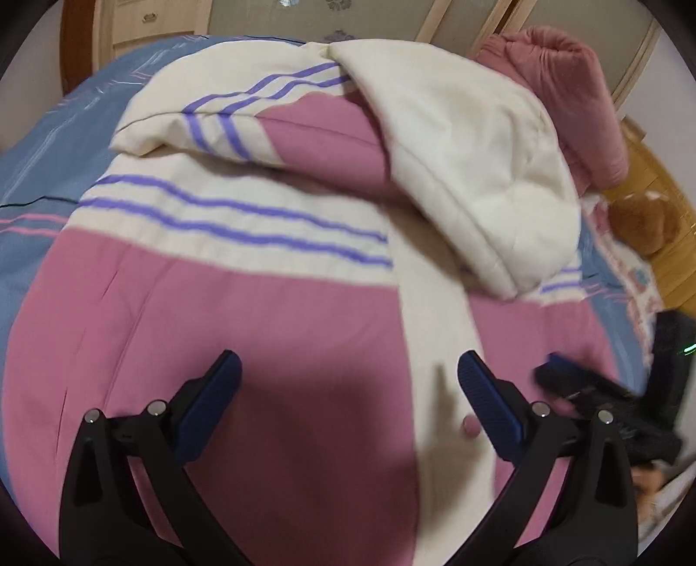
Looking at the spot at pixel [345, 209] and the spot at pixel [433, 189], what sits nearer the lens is the spot at pixel [433, 189].
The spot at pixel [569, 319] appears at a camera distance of 19.9 cm.
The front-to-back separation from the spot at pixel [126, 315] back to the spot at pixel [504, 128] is 8.2 cm.
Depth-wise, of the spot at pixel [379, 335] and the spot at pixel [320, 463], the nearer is the spot at pixel [320, 463].
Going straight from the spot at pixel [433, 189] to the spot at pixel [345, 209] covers 5.8 cm.
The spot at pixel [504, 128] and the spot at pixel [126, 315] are 27.3 cm apart.
